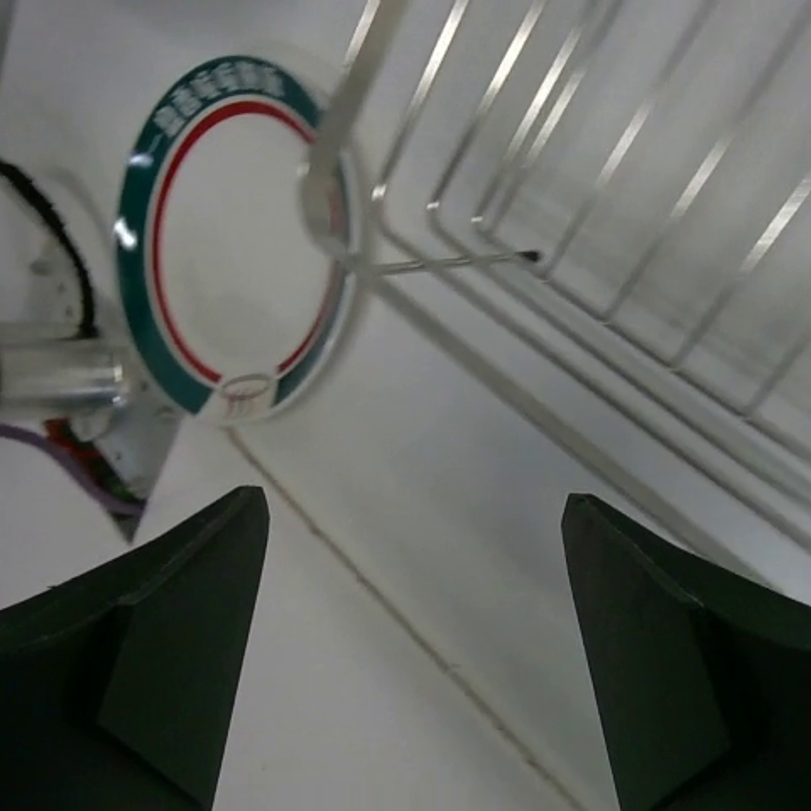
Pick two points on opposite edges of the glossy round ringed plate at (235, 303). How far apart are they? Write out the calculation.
True size: about 19.6 cm
Opposite edges: (197, 68), (260, 416)
Apparent size = sqrt((260 - 197)^2 + (416 - 68)^2) = 354 px
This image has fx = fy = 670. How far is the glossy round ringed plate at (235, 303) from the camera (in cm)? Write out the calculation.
Depth = focal length * true size / apparent size = 670 * 19.6 / 354 = 37.1 cm
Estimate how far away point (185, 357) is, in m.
0.406
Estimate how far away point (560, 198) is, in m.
0.278
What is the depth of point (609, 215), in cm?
26.7
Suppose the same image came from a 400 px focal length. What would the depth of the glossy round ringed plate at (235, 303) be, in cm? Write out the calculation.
Depth = focal length * true size / apparent size = 400 * 19.6 / 354 = 22.1 cm
